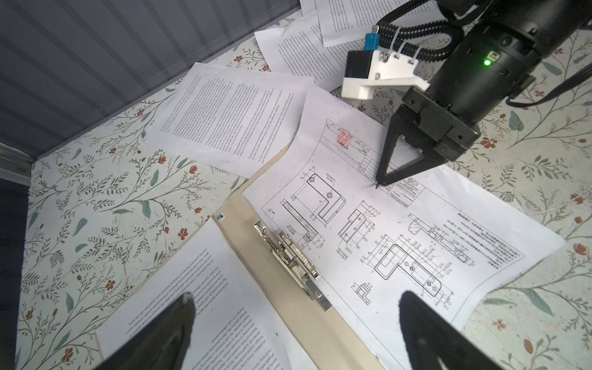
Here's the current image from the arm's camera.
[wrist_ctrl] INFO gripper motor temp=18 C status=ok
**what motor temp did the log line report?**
18 C

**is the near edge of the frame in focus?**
No, the dark shapes along the bottom edge are blurry, while the papers further in are fairly sharp.

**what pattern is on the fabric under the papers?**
Floral, with leafy sprigs and small reddish flowers

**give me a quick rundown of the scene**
An open tan folder with a metal clip lies on a floral cloth, with a sheet of technical drawings on one side and a page of text on the other. More printed sheets are spread around it. A black robot arm with a green light reaches in from the upper right, its gripper tip over the drawings.

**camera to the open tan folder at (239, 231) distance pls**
30.5 cm.

